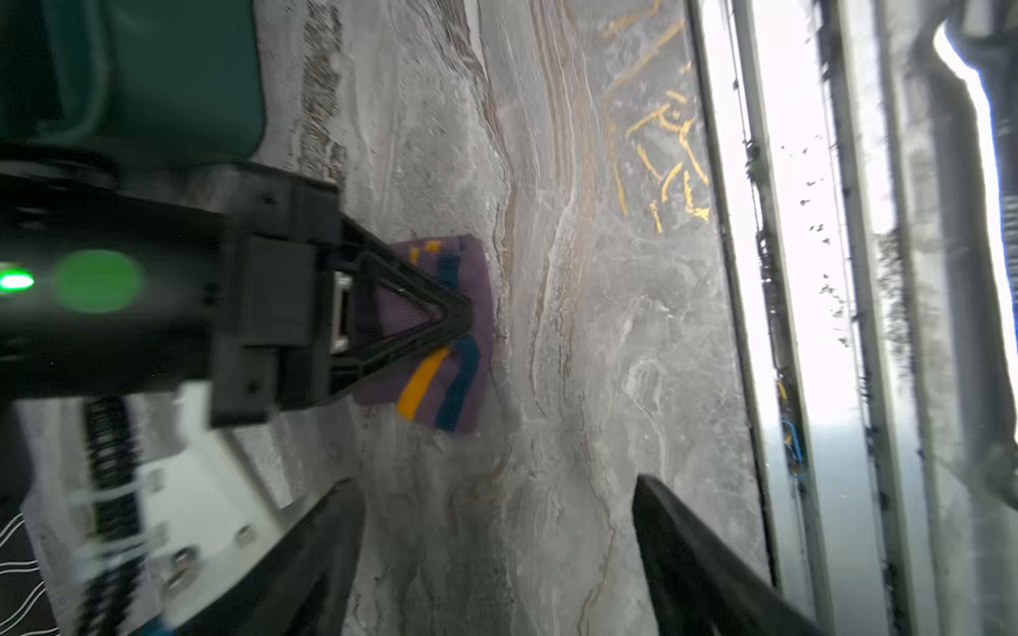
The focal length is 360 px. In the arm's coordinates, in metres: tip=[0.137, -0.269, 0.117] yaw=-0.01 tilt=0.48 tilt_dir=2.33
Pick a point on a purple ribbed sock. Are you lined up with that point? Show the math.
Purple ribbed sock: pixel (481, 298)
Spot straight below the gripper: (563, 378)
Gap right in the picture ≈ -0.045 m
Gap up in the picture ≈ 0.039 m
Picture right, in the arm's axes = (cos(yaw), sin(yaw)) = (cos(-0.01), sin(-0.01)) = (1.000, -0.010)
Picture up, in the arm's axes = (-sin(yaw), cos(yaw)) = (0.010, 1.000)
Move = gap right × picture right + gap up × picture up = -0.045 × (1.000, -0.010) + 0.039 × (0.010, 1.000) = (-0.045, 0.039) m
Goal = tip + move = (0.137, -0.269) + (-0.045, 0.039) = (0.092, -0.230) m
Distance to move = √((-0.045)² + 0.039²) = 0.060 m
Lined up (within 0.02 m)? 0.060 ≥ 0.02, so no
